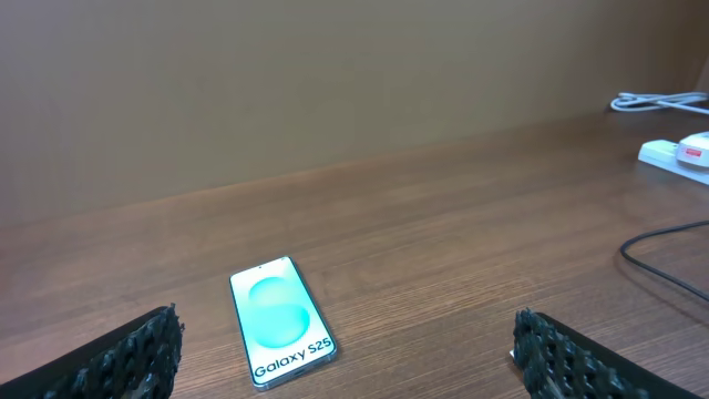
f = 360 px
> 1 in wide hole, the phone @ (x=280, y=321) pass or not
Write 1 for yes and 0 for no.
0
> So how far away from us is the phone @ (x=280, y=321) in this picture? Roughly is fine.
13 in
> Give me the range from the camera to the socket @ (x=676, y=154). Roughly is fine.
20 in
